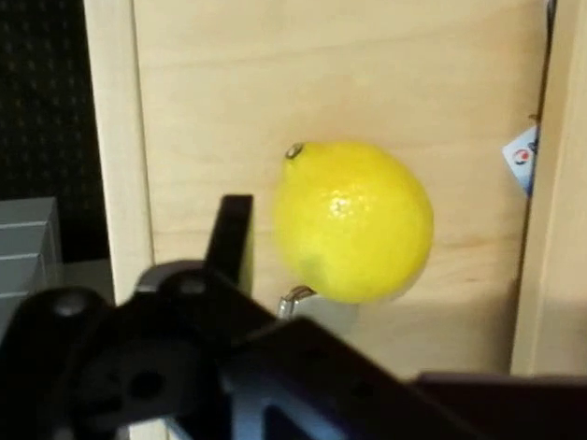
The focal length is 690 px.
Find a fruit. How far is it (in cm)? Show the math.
Pixel: (353, 220)
Endpoints: (353, 141), (353, 304)
Size in the image = 304 - 141 = 163 px
True size ~ 7.3 cm
Depth = focal length * true size / size in the image = 690 * 7.3 / 163 = 30.9 cm
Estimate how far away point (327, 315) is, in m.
0.36
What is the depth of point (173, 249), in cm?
33.6
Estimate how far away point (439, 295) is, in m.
0.38
